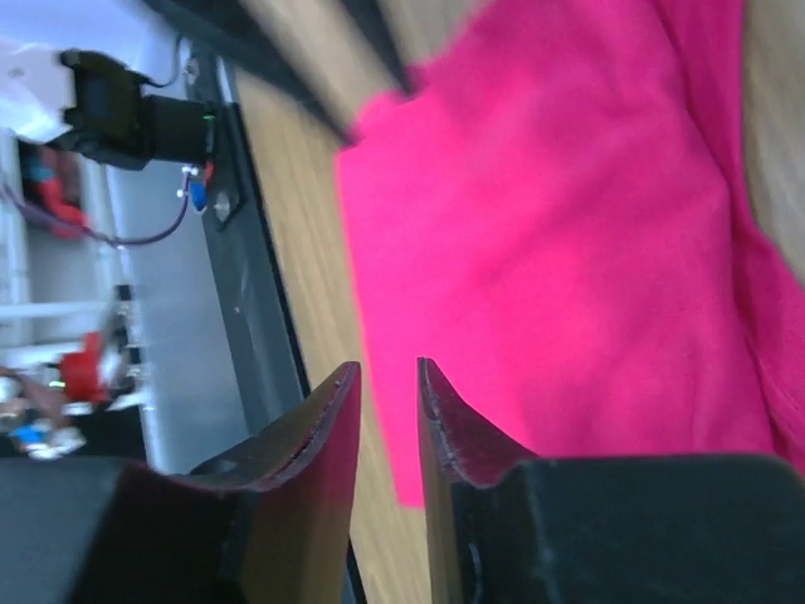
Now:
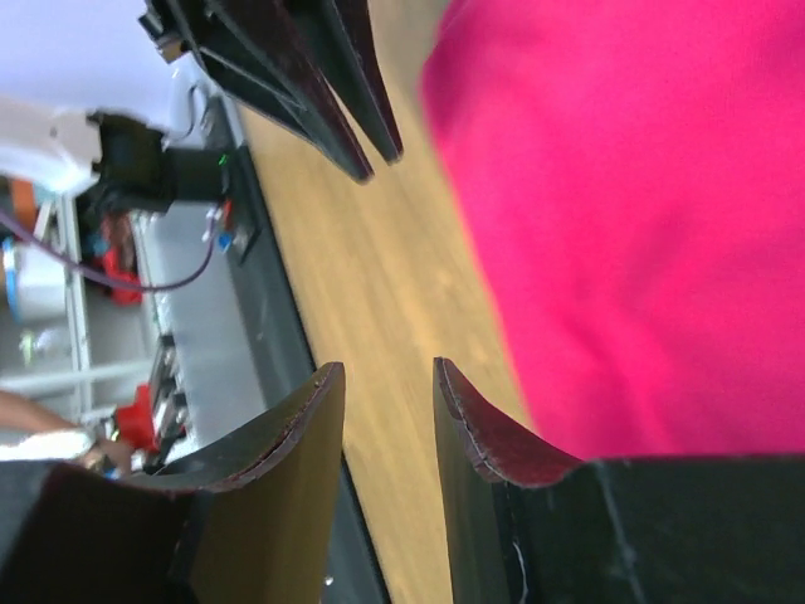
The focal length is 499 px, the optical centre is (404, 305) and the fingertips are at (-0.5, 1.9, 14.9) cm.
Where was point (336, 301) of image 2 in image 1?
[327, 290]
